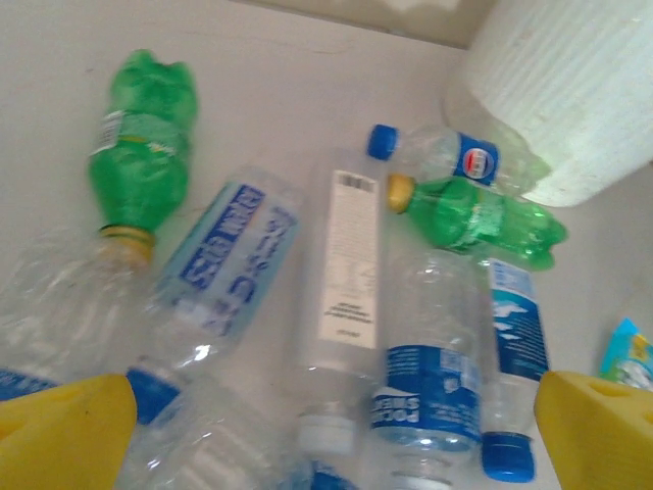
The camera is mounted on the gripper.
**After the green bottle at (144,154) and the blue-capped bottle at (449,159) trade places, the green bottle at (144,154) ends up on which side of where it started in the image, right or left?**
right

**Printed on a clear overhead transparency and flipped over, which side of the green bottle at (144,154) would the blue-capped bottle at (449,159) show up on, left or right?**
left

